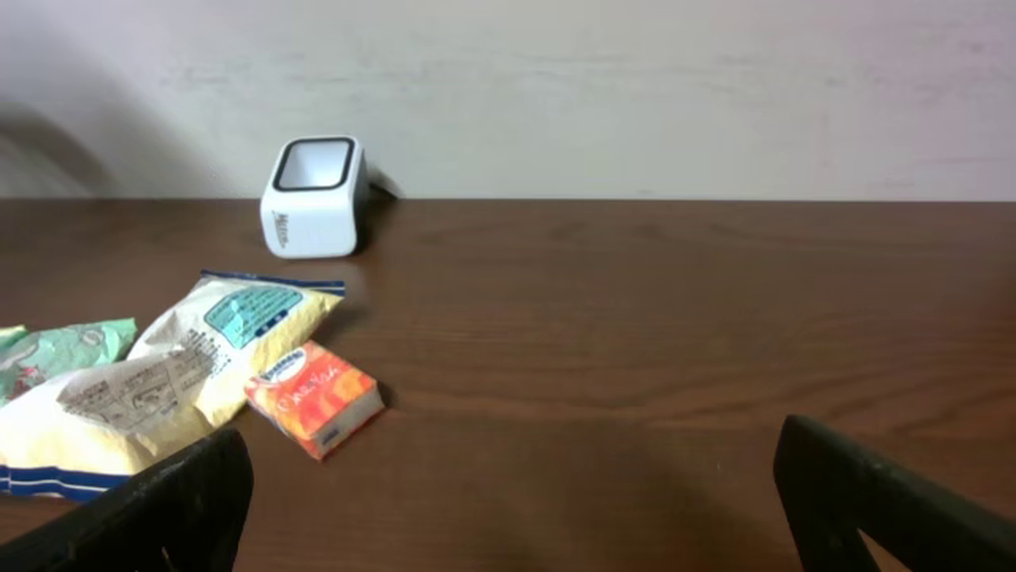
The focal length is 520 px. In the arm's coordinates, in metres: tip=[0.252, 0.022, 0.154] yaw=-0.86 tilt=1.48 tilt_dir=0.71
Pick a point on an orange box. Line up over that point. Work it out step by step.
Orange box: pixel (315, 396)
Where the gripper would land: below the image
Gap right in the image ≈ -0.117 m
Gap up in the image ≈ 0.165 m
Image right, in the arm's axes = (cos(yaw), sin(yaw)) = (cos(-0.86), sin(-0.86)) = (0.652, -0.758)
Image up, in the arm's axes = (-sin(yaw), cos(yaw)) = (0.758, 0.652)
Move = gap right × image right + gap up × image up = -0.117 × (0.652, -0.758) + 0.165 × (0.758, 0.652) = (0.049, 0.196) m
Target = tip + move = (0.252, 0.022) + (0.049, 0.196) = (0.301, 0.218) m
Length of the move = √(0.049² + 0.196²) = 0.202 m
Lined up before moving (within 0.02 m)? 0.202 ≥ 0.02, so no
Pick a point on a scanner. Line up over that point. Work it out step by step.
Scanner: pixel (311, 194)
Where the gripper would land: below the image
Gap right in the image ≈ -0.186 m
Gap up in the image ≈ 0.396 m
Image right, in the arm's axes = (cos(yaw), sin(yaw)) = (cos(-0.86), sin(-0.86)) = (0.652, -0.758)
Image up, in the arm's axes = (-sin(yaw), cos(yaw)) = (0.758, 0.652)
Move = gap right × image right + gap up × image up = -0.186 × (0.652, -0.758) + 0.396 × (0.758, 0.652) = (0.179, 0.399) m
Target = tip + move = (0.252, 0.022) + (0.179, 0.399) = (0.431, 0.421) m
Length of the move = √(0.179² + 0.399²) = 0.437 m
Lined up before moving (within 0.02 m)? 0.437 ≥ 0.02, so no
